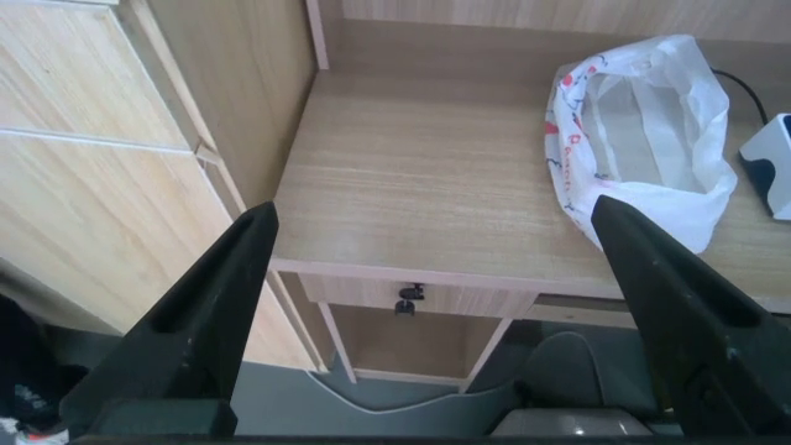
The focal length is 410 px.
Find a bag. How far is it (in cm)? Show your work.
Location: (637, 124)
Edges: (547, 157), (725, 140)
Size in pixels = √((725 − 547)² + (157 − 140)²) = 179 px
Actual size ≈ 22.5 cm
Distance = focal length × actual size / size in pixels = 410 × 22.5 / 179 = 51.5 cm
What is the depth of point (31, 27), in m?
0.280
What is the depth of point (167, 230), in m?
0.493
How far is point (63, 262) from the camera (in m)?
0.626
